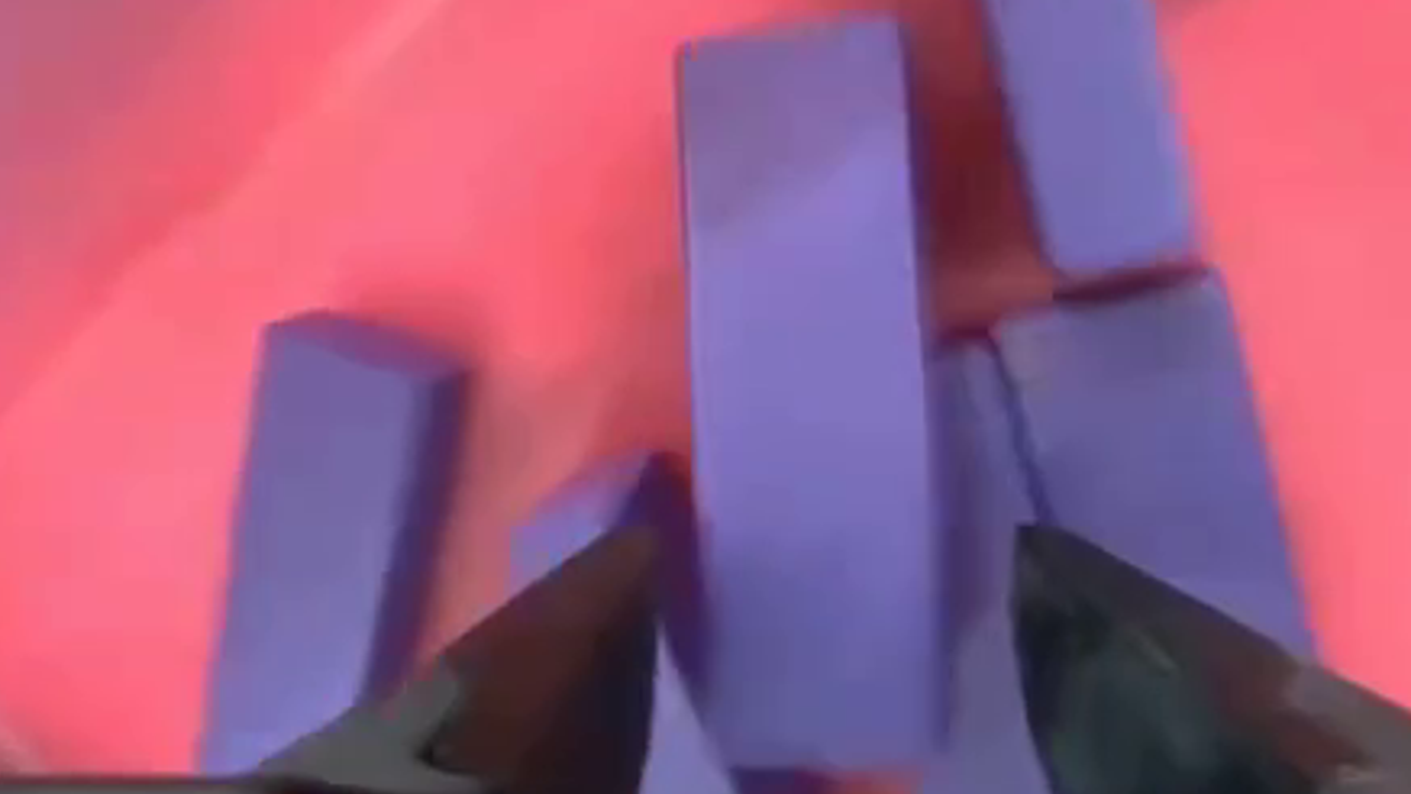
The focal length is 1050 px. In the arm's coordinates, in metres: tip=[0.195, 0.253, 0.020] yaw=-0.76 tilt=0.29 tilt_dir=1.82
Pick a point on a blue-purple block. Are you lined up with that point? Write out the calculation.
Blue-purple block: at (802, 385)
Spot straight below the gripper: (846, 575)
Offset right in the image ≈ -0.003 m
Offset up in the image ≈ 0.021 m
Image right, in the arm's axes = (cos(yaw), sin(yaw)) = (cos(-0.76), sin(-0.76)) = (0.725, -0.689)
Image up, in the arm's axes = (-sin(yaw), cos(yaw)) = (0.689, 0.725)
Move = offset right * image right + offset up * image up = -0.003 * (0.725, -0.689) + 0.021 * (0.689, 0.725) = (0.012, 0.017) m
Target = tip + move = (0.195, 0.253) + (0.012, 0.017) = (0.207, 0.270) m
Distance to move = sqrt(0.012^2 + 0.017^2) = 0.021 m
Lined up (within 0.02 m)? 0.021 >= 0.02, so no
